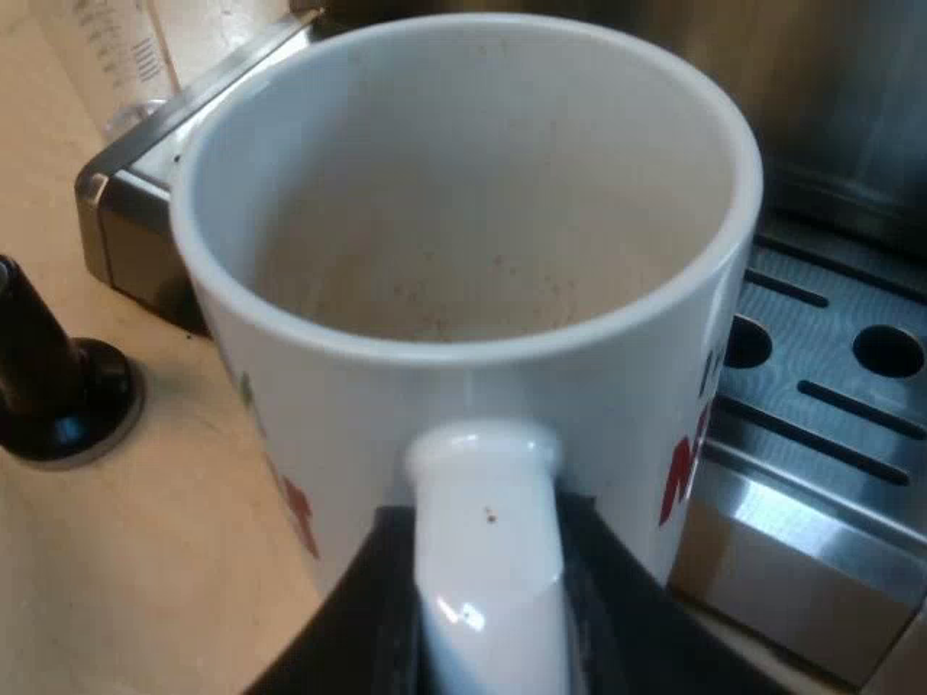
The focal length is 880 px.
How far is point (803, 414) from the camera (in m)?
0.234
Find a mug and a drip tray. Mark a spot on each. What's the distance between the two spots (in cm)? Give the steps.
Mug: pixel (461, 230), depth ≈ 17.6 cm
Drip tray: pixel (806, 539), depth ≈ 21.6 cm
Gap in the image plane ≈ 10.8 cm
Depth gap = 21.6 − 17.6 = 4.0 cm
Distance = √(gap in the image plane² + depth gap²) = √(10.8² + 4.0²) = 11.5 cm
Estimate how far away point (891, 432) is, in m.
0.230
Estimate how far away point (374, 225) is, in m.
0.167
